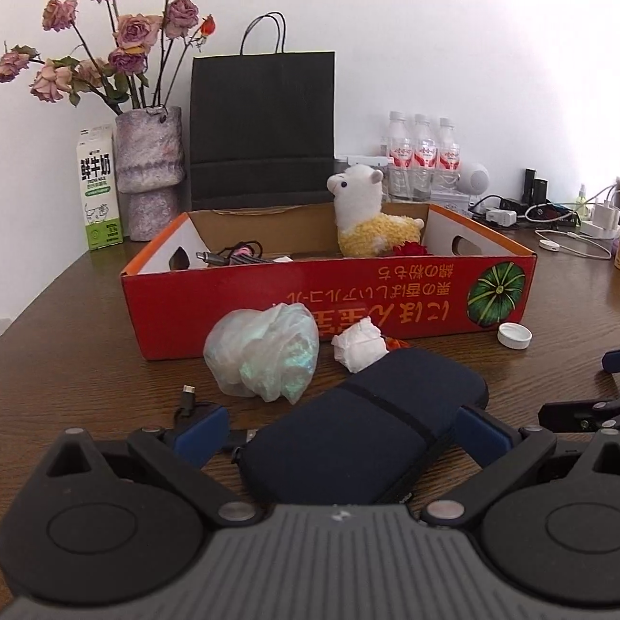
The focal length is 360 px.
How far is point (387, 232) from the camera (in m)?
0.416
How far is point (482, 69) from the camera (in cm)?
66.5
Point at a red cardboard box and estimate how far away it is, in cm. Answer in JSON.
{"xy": [473, 285], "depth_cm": 26.7}
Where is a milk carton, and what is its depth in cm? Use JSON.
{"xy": [95, 145], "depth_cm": 46.8}
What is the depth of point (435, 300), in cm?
26.7
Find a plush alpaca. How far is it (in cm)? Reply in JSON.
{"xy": [367, 231], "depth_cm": 40.5}
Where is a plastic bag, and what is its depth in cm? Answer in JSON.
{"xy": [264, 354], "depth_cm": 18.8}
